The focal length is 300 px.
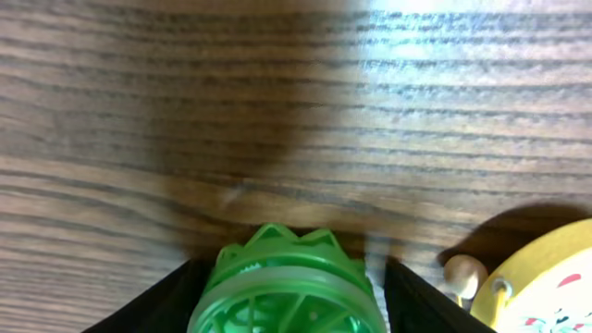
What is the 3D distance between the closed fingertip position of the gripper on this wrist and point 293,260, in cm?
2.0

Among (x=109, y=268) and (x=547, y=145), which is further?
(x=109, y=268)

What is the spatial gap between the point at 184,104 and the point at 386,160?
5.6cm

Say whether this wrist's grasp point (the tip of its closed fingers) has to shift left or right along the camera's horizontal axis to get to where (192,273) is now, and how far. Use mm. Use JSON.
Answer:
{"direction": "left", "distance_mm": 29}

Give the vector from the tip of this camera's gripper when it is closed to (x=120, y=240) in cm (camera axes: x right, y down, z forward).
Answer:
(-5.6, -1.0, 0.0)

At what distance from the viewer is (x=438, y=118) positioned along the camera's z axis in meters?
0.078

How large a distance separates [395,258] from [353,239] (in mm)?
16

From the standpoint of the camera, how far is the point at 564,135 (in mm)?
79

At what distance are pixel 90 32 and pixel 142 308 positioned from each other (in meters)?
0.066

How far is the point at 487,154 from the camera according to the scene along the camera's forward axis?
0.081 meters

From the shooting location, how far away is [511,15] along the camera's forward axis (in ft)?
0.223

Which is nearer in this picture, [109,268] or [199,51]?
[199,51]

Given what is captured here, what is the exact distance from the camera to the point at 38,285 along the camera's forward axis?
0.340 feet

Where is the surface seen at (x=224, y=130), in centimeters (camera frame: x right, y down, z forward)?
(-2.0, -1.0, 8.1)

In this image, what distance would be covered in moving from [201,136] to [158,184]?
0.067 feet

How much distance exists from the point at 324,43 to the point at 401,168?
39 millimetres

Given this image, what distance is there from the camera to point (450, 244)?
0.093m

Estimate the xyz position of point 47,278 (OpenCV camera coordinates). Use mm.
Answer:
(-86, 38, 102)

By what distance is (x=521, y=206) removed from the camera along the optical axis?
87 millimetres

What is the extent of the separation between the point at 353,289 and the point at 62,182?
89 millimetres

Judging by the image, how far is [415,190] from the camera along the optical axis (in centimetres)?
8.6

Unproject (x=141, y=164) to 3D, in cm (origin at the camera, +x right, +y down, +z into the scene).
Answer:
(-4.4, -0.1, 8.5)

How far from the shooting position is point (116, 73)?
0.076 m

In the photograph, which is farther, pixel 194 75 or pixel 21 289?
pixel 21 289
